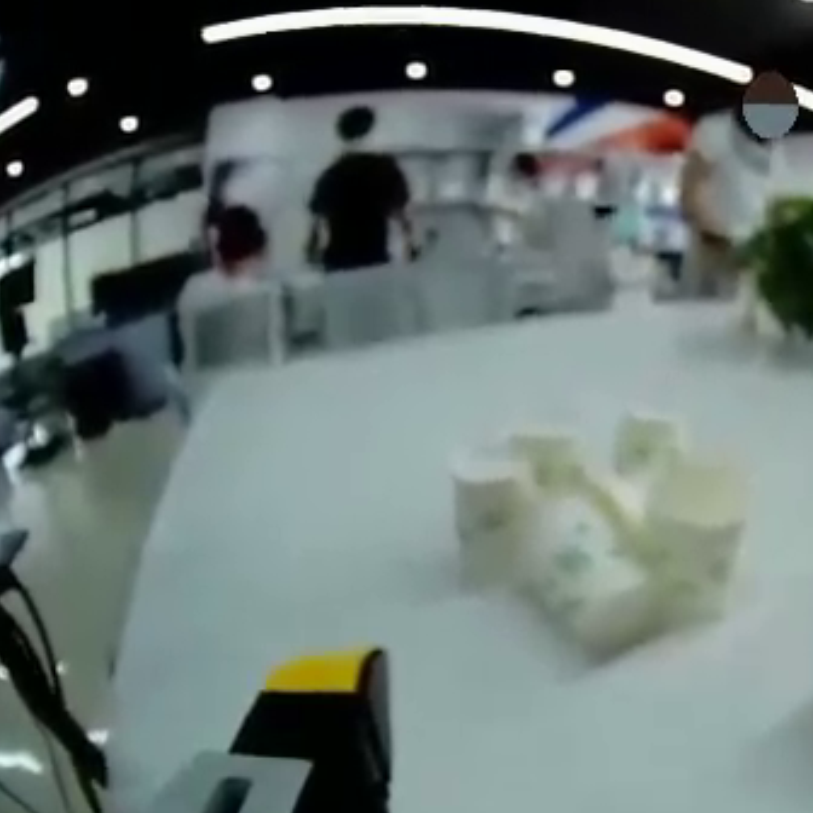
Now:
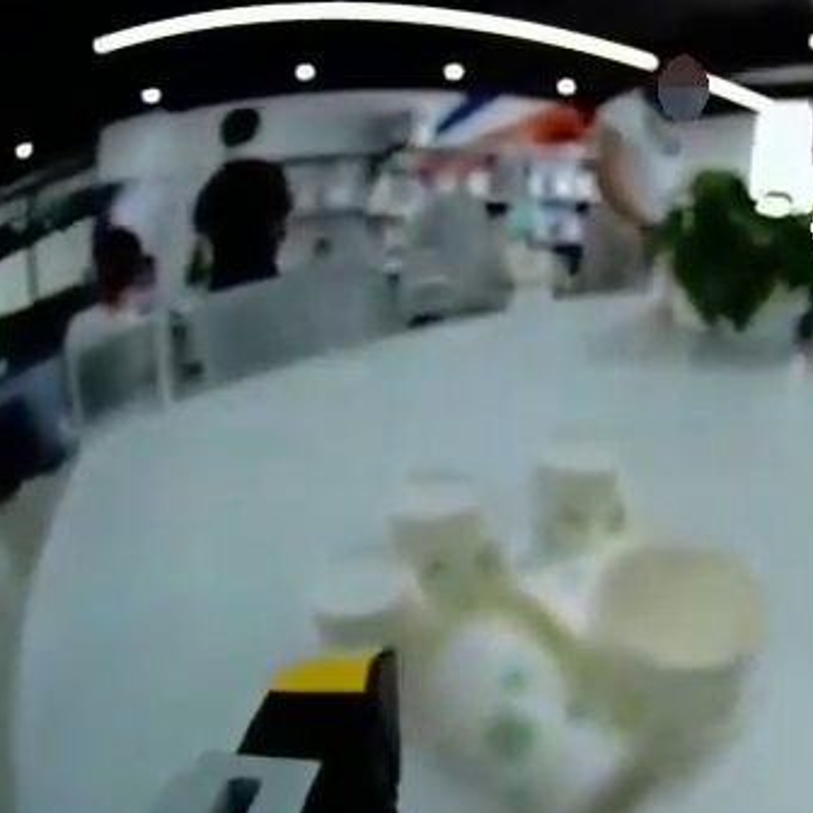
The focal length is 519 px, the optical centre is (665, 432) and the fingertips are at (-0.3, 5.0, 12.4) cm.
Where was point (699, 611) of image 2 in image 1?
[712, 499]
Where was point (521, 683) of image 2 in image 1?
[587, 531]
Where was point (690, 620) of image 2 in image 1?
[704, 502]
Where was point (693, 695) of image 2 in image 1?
[699, 548]
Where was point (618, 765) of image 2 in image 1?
[641, 585]
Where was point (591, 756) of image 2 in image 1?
[626, 576]
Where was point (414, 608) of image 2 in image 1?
[520, 486]
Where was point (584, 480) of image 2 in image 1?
[652, 425]
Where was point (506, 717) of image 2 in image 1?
[573, 551]
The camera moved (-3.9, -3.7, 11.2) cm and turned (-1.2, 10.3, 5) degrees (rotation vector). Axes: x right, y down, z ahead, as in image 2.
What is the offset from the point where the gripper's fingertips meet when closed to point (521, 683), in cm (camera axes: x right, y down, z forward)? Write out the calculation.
Match in image 1: (587, 531)
Lens distortion: too large to triangulate
Estimated depth ≈ 17.7 cm
Right of the camera ≈ -5.5 cm
Down from the camera ≈ 9.7 cm
Offset = (right, down, depth) - fingertips = (-5.5, 9.7, 17.7) - (-0.3, 5.0, 12.4) = (-5.2, 4.7, 5.3) cm
Is that point where the fingertips would close? no
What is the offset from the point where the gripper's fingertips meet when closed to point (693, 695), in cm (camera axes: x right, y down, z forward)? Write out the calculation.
Match in image 1: (699, 548)
Lens distortion: too large to triangulate
Estimated depth ≈ 17.5 cm
Right of the camera ≈ 1.0 cm
Down from the camera ≈ 9.8 cm
Offset = (right, down, depth) - fingertips = (1.0, 9.8, 17.5) - (-0.3, 5.0, 12.4) = (1.3, 4.8, 5.1) cm
Is that point where the fingertips would close? no
